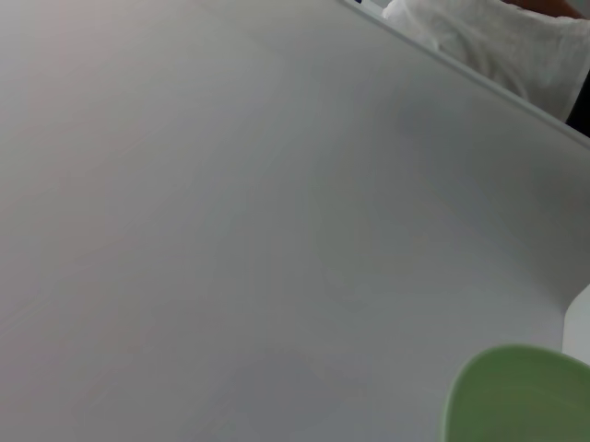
The z-distance from the camera to the point at (68, 205) is 445 mm.
Measured from the camera, the farther of the point at (524, 17) and the point at (350, 225) is the point at (524, 17).
Of the point at (124, 20) and the point at (361, 380), the lower depth value goes to the point at (361, 380).
Measured from the camera, the point at (294, 315) is 440 mm away.
In camera coordinates, the point at (73, 347) has a depth of 388 mm.
